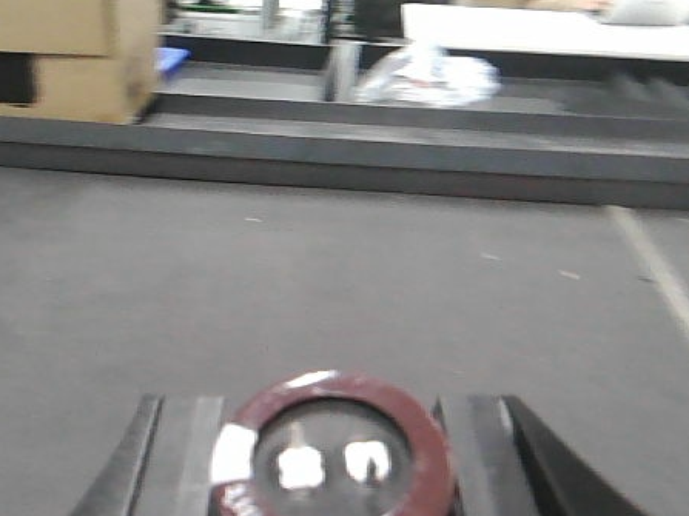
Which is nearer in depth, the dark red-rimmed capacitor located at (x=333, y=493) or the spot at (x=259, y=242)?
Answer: The dark red-rimmed capacitor located at (x=333, y=493).
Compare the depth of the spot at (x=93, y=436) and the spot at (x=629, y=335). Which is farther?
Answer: The spot at (x=629, y=335).
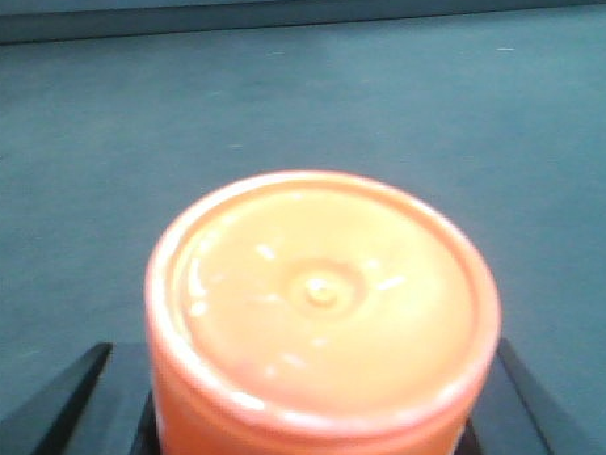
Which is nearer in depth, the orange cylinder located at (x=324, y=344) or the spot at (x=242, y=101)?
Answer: The orange cylinder located at (x=324, y=344).
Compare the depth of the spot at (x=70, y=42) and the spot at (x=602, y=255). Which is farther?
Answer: The spot at (x=70, y=42).
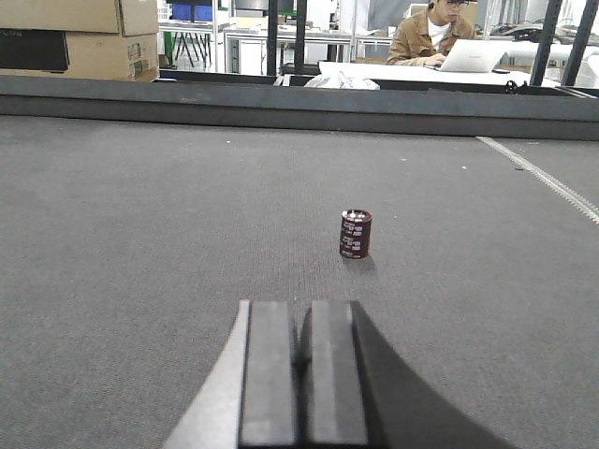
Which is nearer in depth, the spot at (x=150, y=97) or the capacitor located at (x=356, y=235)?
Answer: The capacitor located at (x=356, y=235).
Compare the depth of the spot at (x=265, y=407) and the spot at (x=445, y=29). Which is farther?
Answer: The spot at (x=445, y=29).
